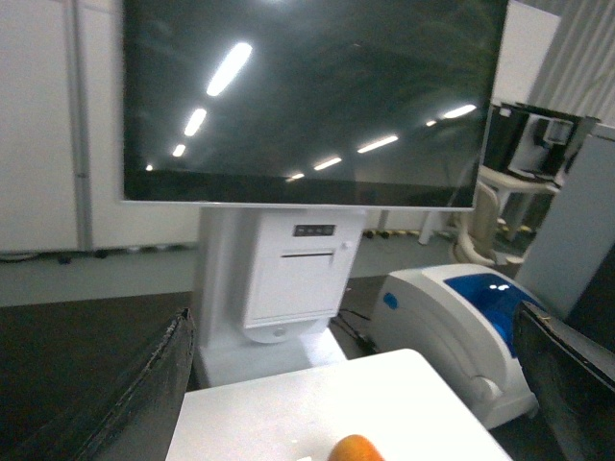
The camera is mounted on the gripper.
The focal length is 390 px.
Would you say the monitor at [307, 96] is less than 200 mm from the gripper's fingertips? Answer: nope
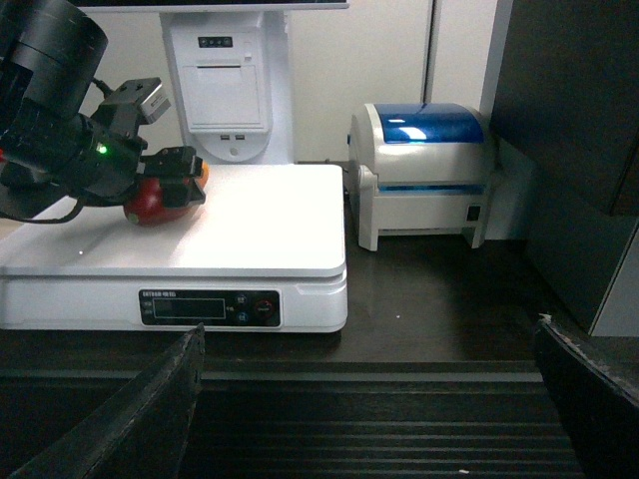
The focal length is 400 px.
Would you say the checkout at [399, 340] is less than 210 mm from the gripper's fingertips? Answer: nope
